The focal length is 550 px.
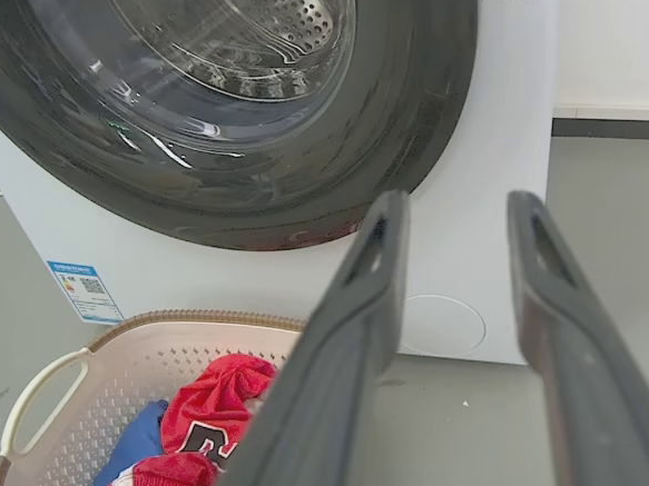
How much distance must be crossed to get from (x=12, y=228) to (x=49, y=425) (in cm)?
64.8

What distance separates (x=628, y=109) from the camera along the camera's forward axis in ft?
3.181

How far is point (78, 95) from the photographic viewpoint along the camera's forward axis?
56.5cm

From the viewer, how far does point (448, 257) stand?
0.568 metres

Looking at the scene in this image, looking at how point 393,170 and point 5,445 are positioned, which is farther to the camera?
point 5,445

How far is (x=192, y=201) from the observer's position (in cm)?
57.5

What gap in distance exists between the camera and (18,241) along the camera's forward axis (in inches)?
43.23

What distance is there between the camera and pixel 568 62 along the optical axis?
0.961 metres

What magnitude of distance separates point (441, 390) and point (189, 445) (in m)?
0.284

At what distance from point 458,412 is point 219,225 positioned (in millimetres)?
353

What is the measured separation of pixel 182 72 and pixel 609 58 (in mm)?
774

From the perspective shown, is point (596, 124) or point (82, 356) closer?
point (82, 356)

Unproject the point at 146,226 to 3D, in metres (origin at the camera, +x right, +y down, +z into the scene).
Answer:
(-0.178, -0.020, 0.615)

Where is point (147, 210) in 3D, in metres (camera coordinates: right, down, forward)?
(-0.174, -0.035, 0.601)

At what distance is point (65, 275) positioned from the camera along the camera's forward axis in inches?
31.11

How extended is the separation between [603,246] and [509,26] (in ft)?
1.811

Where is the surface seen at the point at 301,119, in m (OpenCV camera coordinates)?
(-0.022, -0.114, 0.514)

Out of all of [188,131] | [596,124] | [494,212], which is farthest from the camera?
[596,124]

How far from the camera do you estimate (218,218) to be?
0.571m

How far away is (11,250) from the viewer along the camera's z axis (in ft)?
3.550

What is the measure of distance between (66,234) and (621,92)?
94.2cm

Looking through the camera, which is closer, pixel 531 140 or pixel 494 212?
pixel 531 140

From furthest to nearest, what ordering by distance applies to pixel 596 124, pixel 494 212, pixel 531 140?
1. pixel 596 124
2. pixel 494 212
3. pixel 531 140
